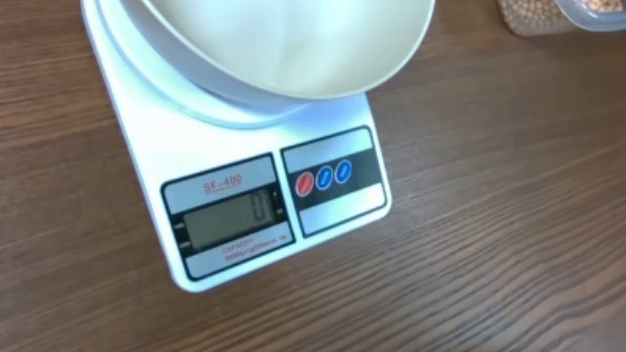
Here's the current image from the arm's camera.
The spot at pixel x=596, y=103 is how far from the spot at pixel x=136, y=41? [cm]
43 cm
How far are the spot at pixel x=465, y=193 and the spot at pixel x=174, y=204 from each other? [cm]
23 cm
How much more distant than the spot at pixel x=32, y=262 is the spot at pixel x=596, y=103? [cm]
24 cm
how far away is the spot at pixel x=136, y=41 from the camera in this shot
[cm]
26 cm
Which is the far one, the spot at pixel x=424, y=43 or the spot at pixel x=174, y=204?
the spot at pixel x=424, y=43
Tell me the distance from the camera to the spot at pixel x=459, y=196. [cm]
39 cm
